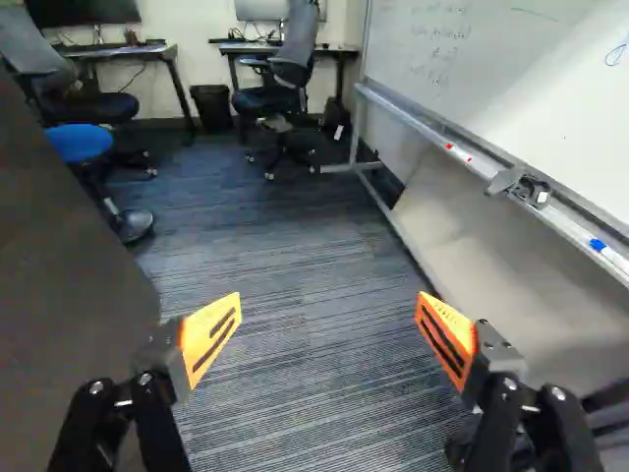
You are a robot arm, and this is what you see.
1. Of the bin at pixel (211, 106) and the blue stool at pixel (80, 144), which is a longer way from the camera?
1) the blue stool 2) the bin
2)
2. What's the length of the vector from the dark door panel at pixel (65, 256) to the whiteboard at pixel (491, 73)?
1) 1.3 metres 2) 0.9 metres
1)
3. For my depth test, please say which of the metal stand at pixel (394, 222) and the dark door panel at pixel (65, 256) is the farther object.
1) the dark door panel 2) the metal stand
2)
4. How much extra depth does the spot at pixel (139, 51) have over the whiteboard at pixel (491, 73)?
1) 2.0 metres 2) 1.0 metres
2)
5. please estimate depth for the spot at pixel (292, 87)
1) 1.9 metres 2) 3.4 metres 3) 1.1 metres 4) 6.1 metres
1)
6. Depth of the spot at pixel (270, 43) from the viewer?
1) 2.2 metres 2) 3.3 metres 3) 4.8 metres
1)
